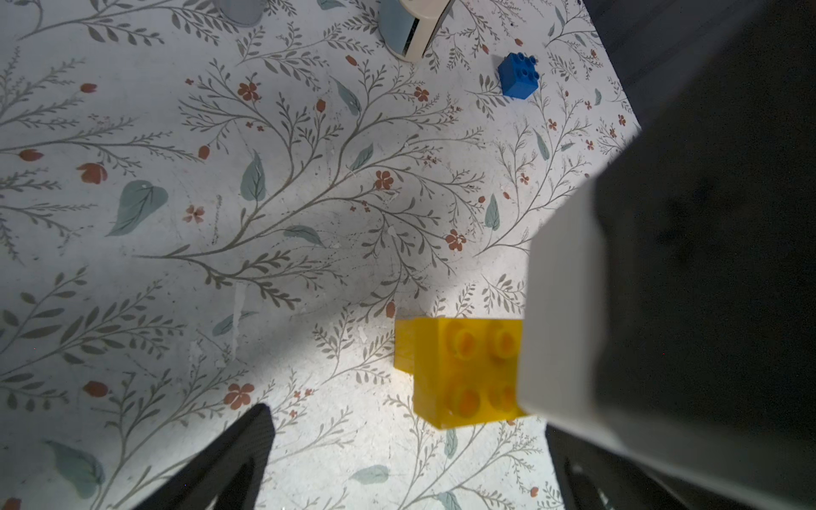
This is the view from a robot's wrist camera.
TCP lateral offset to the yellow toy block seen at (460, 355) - 0.017 meters to the right
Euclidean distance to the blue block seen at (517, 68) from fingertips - 0.318 meters
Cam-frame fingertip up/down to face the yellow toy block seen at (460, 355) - Up
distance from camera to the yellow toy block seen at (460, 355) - 0.092 meters
